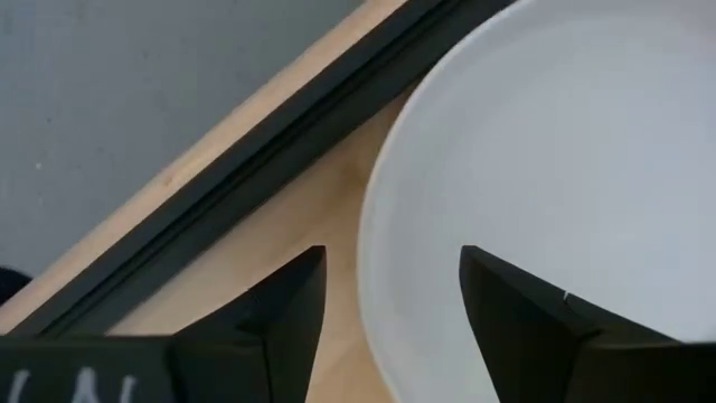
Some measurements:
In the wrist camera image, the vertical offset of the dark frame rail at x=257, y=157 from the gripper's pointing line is 32 mm up.
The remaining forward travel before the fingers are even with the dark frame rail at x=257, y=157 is 7 mm.
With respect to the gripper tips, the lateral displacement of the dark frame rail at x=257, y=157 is 40 mm left.
